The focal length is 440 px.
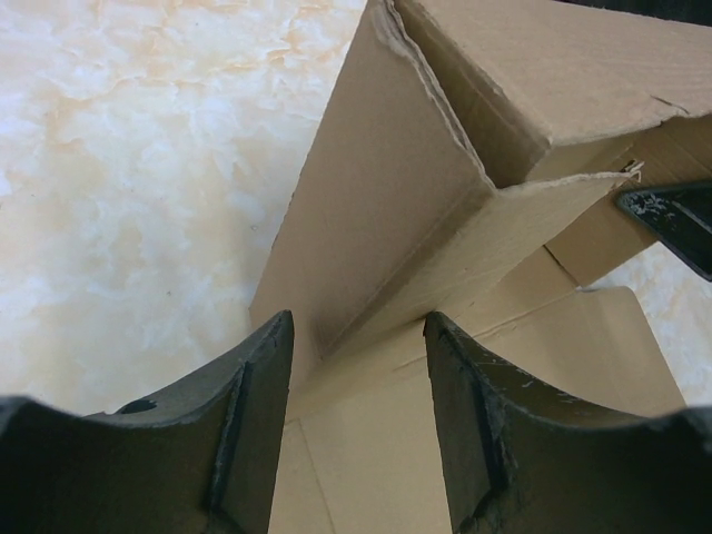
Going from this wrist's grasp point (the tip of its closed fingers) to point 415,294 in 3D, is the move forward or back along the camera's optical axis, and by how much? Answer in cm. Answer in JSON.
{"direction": "back", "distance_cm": 2.7}

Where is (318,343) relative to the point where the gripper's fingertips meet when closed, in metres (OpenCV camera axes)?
(-0.016, 0.008, 0.006)

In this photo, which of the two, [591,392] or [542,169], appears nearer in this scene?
[542,169]

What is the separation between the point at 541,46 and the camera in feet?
0.340

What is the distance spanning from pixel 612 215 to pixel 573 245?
1.48 inches

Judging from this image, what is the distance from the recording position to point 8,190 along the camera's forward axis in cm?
22.1

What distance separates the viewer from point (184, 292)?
0.783ft

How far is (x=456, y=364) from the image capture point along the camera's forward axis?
0.105m

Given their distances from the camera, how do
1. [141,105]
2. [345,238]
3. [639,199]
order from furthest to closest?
[639,199] → [141,105] → [345,238]

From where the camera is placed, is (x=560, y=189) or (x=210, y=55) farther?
(x=210, y=55)

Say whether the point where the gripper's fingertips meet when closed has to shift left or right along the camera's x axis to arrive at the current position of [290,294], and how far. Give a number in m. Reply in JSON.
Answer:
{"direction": "left", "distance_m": 0.030}

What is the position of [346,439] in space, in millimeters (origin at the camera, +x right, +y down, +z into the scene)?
(-9, 98, 247)

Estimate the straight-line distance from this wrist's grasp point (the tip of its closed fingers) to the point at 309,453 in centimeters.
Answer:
12.4

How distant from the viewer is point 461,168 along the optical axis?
83 mm

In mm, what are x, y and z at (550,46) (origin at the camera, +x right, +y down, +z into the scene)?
(46, -54, 106)

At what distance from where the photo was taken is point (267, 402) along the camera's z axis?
0.357 feet

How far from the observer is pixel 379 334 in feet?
0.484

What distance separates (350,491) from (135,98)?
26.5 centimetres

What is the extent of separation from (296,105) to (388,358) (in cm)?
20.0

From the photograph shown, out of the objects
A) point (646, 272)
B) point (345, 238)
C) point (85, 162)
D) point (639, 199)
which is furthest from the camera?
point (646, 272)

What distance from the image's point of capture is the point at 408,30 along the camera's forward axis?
0.317 feet

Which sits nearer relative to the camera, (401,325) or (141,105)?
(401,325)

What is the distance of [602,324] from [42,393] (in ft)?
1.240

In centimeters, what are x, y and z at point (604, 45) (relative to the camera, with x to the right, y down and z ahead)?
(6.9, -6.3, 12.2)

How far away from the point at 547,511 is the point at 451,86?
0.077 m

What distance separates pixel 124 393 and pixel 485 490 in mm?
193

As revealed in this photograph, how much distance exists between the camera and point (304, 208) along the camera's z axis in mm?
156
